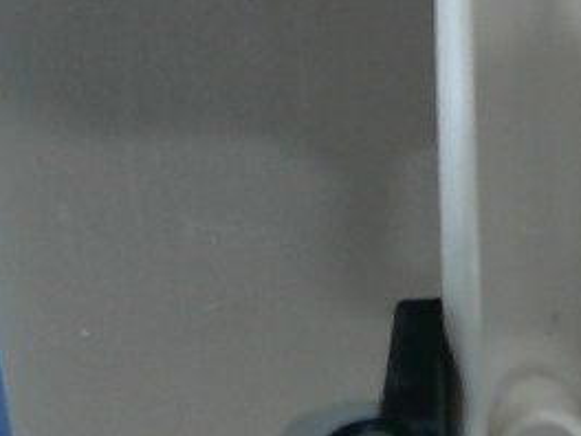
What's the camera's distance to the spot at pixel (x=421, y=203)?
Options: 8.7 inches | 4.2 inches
8.7 inches
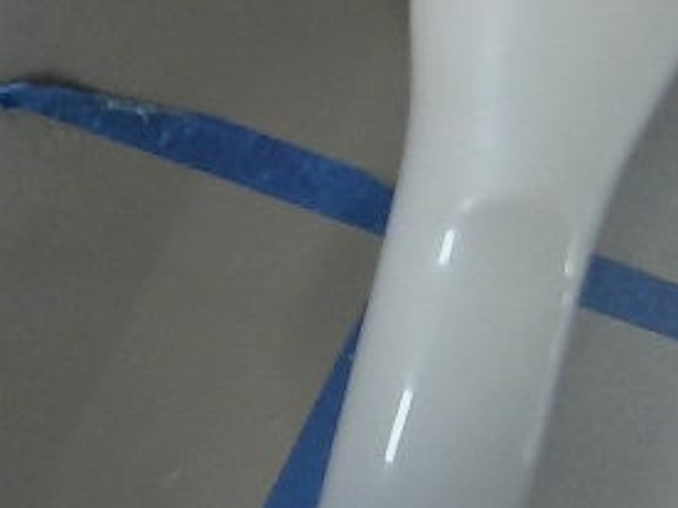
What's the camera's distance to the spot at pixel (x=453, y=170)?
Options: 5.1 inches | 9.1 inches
5.1 inches
